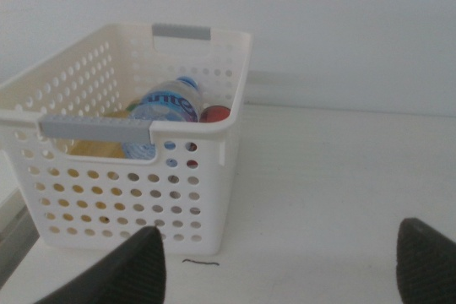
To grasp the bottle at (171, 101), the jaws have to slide left.
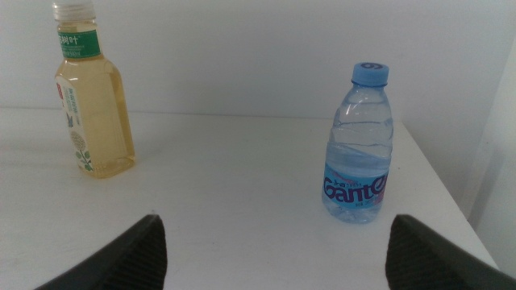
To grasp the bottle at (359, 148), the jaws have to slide right.
